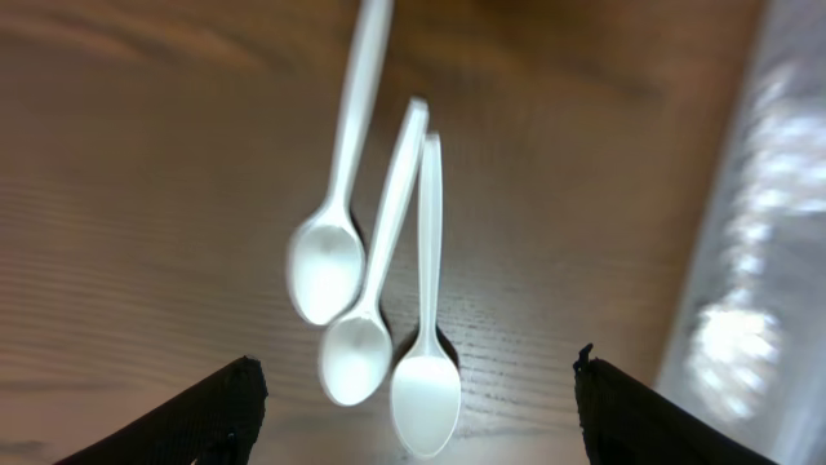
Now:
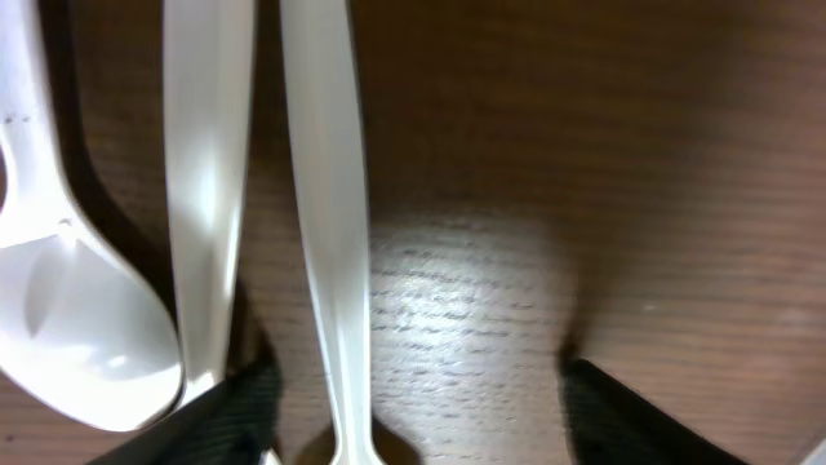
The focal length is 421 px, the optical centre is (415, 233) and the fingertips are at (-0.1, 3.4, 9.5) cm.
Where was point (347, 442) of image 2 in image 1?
[425, 333]
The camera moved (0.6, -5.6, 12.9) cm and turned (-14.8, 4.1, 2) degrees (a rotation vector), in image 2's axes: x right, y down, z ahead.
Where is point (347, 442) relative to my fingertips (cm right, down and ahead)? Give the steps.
In image 1: (425, 333)
Lens distortion: small
With the camera's turn undone = (425, 333) rotated by (14.8, -4.1, -2) degrees = (396, 223)
Parallax in y = 223 - 442 = -219 px
Pixels from centre = 223 - 233 = -10 px
Depth = (focal length * move down - pixels from centre * move ahead) / parallax = (421 * (-5.6) - (-10) * 12.9) / (-219) = (-2357.6 - (-129)) / (-219) = -2228.6 / (-219) = 10.2 cm
Right of the camera = (x - centre x) * depth / focal length = (347 - 415) * 10.2 / 421 = -1.6 cm
Down from the camera = (y - centre y) * depth / focal length = (442 - 233) * 10.2 / 421 = 5.1 cm
Offset = (right, down, depth) - fingertips = (-1.6, 5.1, 10.2) - (-0.1, 3.4, 9.5) = (-1.5, 1.7, 0.7) cm
Between the fingers? no
